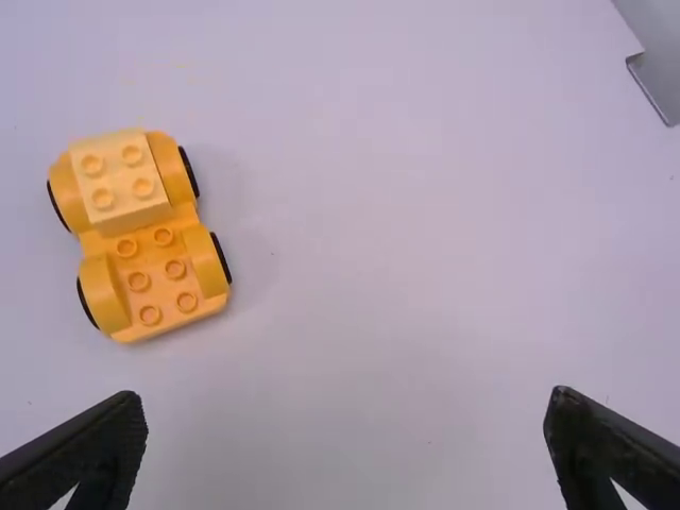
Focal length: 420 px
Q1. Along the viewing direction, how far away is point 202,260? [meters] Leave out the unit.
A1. 0.179

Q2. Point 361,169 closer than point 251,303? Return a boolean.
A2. False

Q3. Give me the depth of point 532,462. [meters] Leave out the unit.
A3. 0.218

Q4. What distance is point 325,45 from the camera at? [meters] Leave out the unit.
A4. 0.265

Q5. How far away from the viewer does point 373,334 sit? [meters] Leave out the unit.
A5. 0.219

